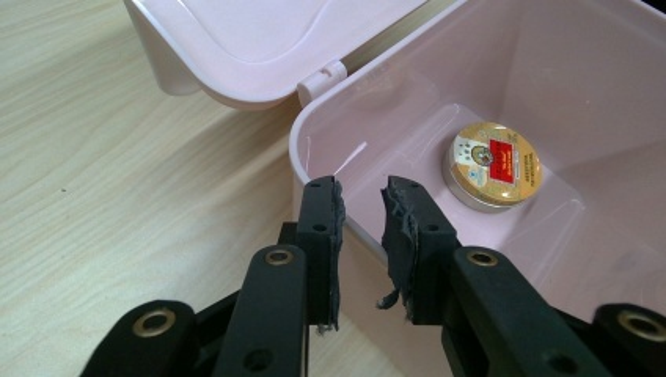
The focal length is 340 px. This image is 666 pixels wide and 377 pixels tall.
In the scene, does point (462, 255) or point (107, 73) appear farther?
point (107, 73)

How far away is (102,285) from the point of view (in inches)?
8.09

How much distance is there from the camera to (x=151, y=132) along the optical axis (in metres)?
0.257

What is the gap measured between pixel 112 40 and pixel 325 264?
322 millimetres

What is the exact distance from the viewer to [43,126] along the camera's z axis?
24.8 cm

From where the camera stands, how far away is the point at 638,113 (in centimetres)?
21.5

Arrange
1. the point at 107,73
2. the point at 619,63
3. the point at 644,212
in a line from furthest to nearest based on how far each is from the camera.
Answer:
the point at 107,73
the point at 644,212
the point at 619,63

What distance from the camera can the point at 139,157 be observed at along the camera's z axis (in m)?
0.247

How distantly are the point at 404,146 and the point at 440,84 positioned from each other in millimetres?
55

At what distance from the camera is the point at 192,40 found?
0.171 meters

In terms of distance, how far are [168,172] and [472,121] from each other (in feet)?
0.821

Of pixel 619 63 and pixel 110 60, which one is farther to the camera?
pixel 110 60

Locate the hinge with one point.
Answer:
(322, 77)

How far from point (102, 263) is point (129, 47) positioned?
189 mm

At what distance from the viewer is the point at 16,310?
7.64 inches

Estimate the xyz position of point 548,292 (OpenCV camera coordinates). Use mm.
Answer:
(151, 73, 237)

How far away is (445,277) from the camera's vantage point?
7.7 centimetres

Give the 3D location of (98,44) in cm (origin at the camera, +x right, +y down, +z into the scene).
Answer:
(-20.1, -12.3, 28.9)

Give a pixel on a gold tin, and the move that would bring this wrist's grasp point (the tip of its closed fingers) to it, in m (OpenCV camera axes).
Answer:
[494, 165], offset (0.109, -0.024, 0.138)
